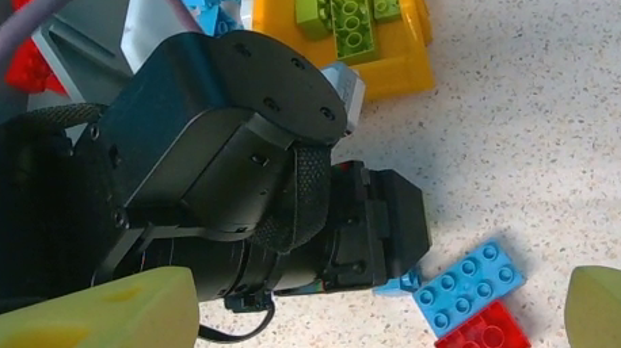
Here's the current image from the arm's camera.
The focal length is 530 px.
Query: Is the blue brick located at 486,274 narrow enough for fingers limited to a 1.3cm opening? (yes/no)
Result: No
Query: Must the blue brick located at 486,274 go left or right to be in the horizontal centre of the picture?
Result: Left
